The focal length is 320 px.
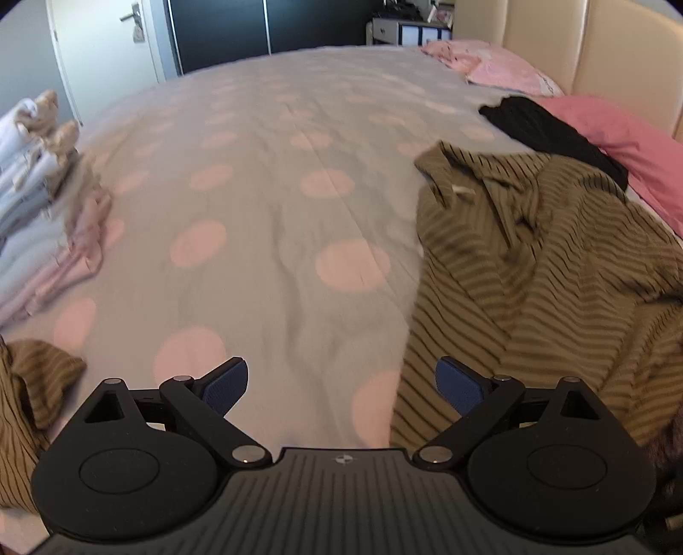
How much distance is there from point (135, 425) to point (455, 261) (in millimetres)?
290

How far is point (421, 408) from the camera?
0.702 ft

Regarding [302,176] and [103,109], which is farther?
[103,109]

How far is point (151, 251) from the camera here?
32.6 centimetres

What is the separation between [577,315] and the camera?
243mm

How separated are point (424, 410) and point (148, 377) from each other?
0.745ft

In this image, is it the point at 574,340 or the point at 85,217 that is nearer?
the point at 574,340

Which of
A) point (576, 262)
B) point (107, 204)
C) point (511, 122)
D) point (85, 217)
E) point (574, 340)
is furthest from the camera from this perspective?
point (511, 122)

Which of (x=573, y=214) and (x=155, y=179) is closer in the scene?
(x=573, y=214)

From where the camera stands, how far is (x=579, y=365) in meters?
0.210

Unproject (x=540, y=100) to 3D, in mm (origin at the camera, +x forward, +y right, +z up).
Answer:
(664, 557, 521)

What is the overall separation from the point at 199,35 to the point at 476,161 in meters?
2.368

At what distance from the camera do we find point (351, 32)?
1.851 m

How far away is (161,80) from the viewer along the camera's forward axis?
1.712 metres

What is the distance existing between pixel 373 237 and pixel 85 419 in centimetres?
30.2

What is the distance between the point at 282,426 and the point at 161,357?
0.411 feet

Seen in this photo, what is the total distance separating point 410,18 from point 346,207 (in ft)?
6.911

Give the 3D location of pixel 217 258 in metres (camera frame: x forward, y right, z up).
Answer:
(0.315, -0.131, 0.026)

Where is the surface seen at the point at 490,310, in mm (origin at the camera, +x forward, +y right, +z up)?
(265, 132, -24)

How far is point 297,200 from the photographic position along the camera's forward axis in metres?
0.376

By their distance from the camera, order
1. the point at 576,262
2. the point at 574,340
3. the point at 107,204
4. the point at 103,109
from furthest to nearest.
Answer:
1. the point at 103,109
2. the point at 107,204
3. the point at 576,262
4. the point at 574,340

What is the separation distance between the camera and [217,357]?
0.244 m

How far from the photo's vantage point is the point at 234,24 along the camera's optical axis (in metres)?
1.613
